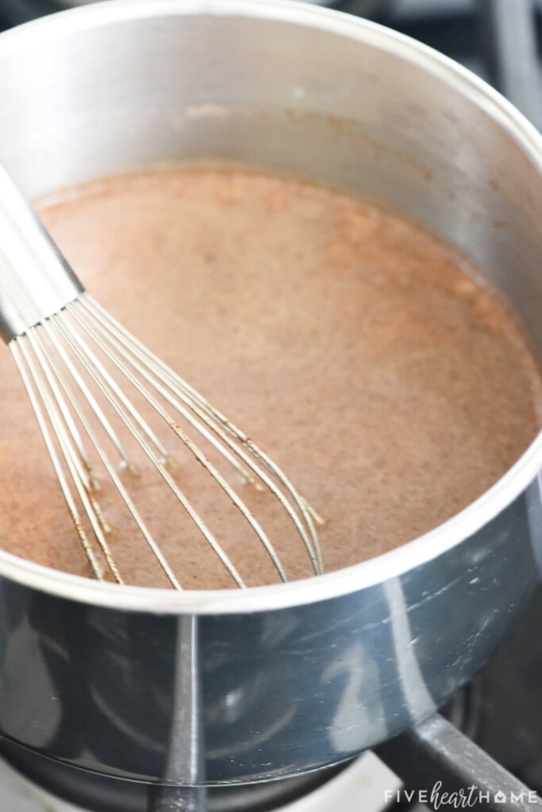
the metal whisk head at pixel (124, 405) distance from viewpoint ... 43.2 centimeters
